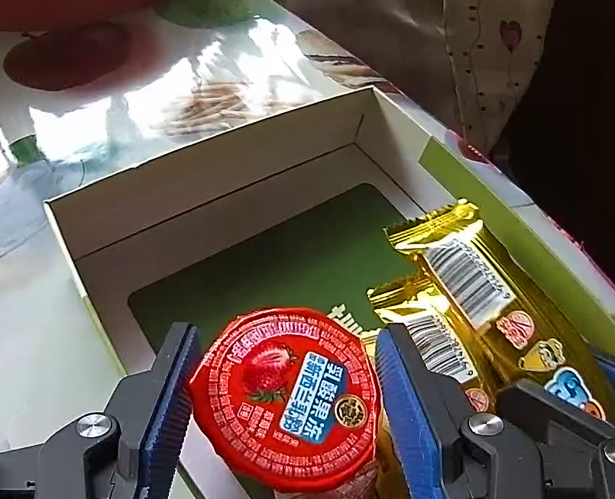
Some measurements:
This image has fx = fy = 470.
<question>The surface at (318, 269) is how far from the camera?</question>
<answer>181 millimeters</answer>
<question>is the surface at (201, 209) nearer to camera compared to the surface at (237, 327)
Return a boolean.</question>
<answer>false</answer>
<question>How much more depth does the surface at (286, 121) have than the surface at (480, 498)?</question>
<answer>115 millimeters</answer>
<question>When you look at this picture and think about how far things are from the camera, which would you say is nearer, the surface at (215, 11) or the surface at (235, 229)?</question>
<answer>the surface at (235, 229)</answer>
